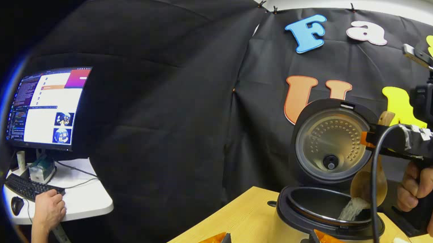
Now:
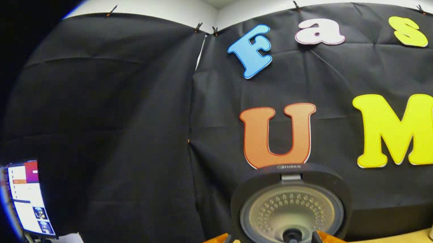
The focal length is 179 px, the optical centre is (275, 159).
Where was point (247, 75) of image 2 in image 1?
[299, 50]
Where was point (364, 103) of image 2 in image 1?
[391, 93]
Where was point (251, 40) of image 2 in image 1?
[308, 24]
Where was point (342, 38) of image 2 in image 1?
[384, 41]
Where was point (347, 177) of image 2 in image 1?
hidden
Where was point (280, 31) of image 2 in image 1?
[334, 23]
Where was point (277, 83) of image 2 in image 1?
[323, 61]
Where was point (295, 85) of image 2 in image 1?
[339, 66]
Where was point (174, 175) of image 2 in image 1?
[212, 117]
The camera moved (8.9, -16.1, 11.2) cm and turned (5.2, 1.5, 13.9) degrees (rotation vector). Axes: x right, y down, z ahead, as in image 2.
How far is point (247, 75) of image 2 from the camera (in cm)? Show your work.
Match in image 1: (299, 50)
Lens distortion: too large to triangulate
Estimated depth ≈ 75.9 cm
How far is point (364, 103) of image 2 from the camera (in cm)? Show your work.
Match in image 1: (391, 93)
Lens distortion: too large to triangulate
Estimated depth ≈ 56.4 cm
